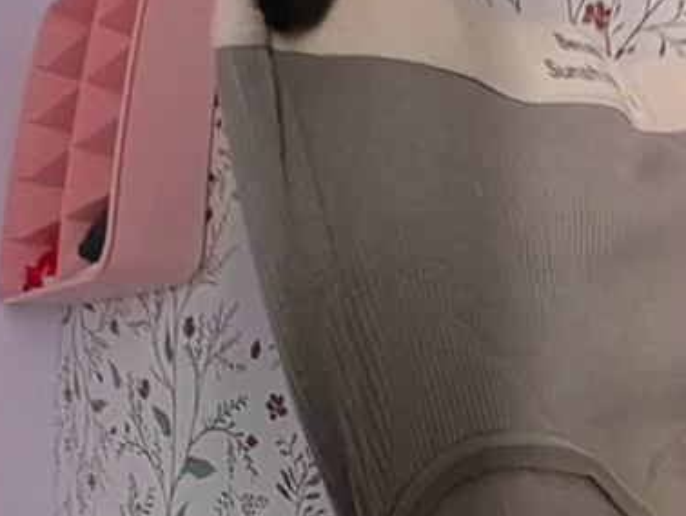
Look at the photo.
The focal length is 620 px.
For point (657,49) versus point (20,191), the deeper object is point (20,191).
Point (621,144) and point (296,509) are 26.3 cm apart.
Point (296,509) and point (164,200) differ in depth, and the closer of them is point (296,509).
Going straight from point (657,49) to point (20,191) covers 52.9 cm.
Measured from the camera, point (621,144) is 19.2 cm away.
Point (276,66) has a depth from the camera of 11.7 cm.
Point (233,88) is at a depth of 10.9 cm.
